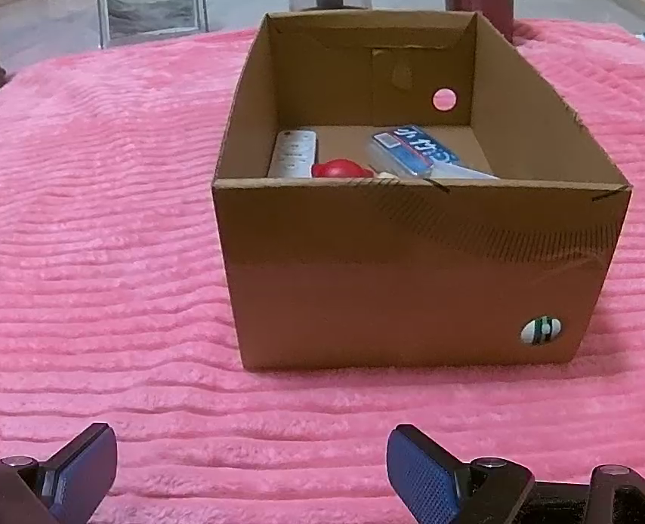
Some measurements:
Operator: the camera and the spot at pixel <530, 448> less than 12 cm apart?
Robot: no
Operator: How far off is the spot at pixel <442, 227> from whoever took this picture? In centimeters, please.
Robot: 27 cm
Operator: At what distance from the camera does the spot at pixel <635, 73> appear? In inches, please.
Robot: 29 in
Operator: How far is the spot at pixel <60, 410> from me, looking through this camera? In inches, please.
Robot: 12 in
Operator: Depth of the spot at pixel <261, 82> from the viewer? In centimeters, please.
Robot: 47 cm
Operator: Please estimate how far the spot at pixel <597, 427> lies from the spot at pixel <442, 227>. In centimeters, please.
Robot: 15 cm
